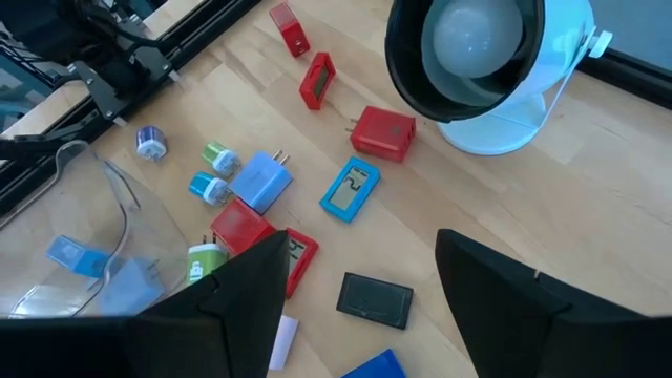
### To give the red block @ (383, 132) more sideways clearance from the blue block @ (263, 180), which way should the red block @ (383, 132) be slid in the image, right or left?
right

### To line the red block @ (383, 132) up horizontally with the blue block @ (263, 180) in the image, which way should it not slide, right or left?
right

